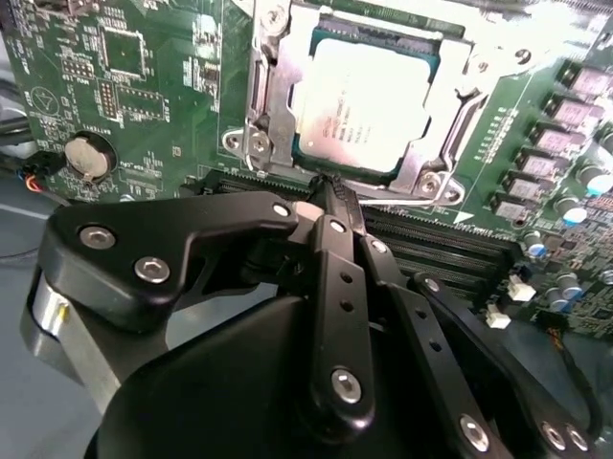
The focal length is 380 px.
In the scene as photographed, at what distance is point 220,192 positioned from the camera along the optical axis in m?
0.168

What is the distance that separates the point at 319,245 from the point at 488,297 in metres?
0.107

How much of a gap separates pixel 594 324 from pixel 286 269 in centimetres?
17.4

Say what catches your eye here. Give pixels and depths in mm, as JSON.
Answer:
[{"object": "green motherboard", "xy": [154, 106], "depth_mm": 157}, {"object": "flat square silvery-grey cpu", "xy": [369, 100], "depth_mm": 133}]

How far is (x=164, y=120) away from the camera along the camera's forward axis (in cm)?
16.0

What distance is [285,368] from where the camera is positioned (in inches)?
2.85

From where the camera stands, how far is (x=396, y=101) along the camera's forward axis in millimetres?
132

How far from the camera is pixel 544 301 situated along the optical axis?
0.186 meters

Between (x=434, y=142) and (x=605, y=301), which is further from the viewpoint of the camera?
(x=605, y=301)

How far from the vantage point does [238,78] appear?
14.4 centimetres

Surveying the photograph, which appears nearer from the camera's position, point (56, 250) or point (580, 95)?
point (56, 250)

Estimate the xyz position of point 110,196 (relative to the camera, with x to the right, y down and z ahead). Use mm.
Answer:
(-99, -15, 191)

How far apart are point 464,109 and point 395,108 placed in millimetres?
24

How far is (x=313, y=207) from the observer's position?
0.133m

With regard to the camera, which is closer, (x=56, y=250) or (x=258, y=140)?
(x=56, y=250)

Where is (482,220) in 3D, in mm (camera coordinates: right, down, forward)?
(77, -3, 164)

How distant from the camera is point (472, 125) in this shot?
136 mm

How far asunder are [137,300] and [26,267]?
143 mm
